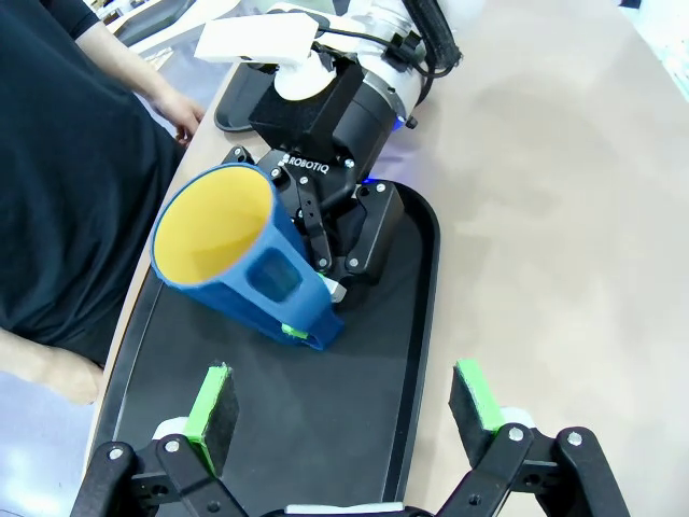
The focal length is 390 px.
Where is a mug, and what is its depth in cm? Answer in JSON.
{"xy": [239, 266], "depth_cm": 17.8}
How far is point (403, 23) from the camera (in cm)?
22.9
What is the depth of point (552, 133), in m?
0.304
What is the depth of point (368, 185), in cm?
23.2
